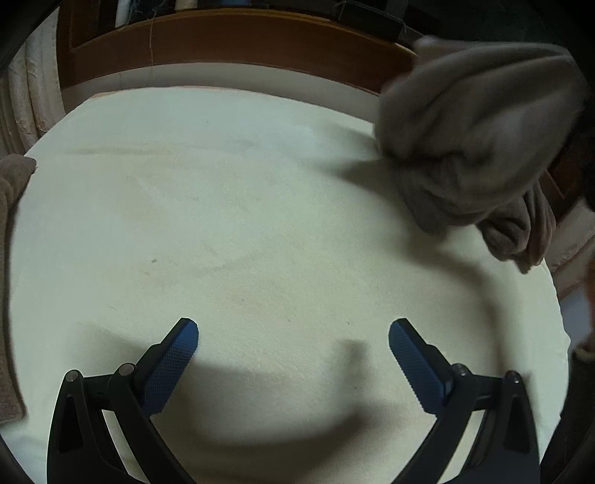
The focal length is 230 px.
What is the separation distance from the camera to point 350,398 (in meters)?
0.090

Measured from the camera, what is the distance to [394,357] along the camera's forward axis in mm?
103

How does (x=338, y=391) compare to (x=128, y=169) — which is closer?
(x=338, y=391)

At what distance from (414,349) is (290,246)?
8.6 centimetres

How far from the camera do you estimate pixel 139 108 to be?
0.204 meters

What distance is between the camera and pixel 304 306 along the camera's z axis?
114 millimetres

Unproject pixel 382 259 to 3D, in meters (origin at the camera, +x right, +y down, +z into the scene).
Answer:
(0.056, 0.006, 0.135)

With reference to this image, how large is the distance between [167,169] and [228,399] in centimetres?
16.1

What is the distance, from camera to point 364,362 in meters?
0.100

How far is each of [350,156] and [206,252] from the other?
15.2cm

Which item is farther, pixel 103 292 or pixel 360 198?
pixel 360 198

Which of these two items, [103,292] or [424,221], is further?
[424,221]

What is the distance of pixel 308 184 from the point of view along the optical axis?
0.161m

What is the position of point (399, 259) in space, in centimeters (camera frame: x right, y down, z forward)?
(7.0, 0.6, 13.7)

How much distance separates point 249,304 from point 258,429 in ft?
0.204

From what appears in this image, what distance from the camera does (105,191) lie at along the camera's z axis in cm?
13.1

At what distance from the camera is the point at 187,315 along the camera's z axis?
0.332ft
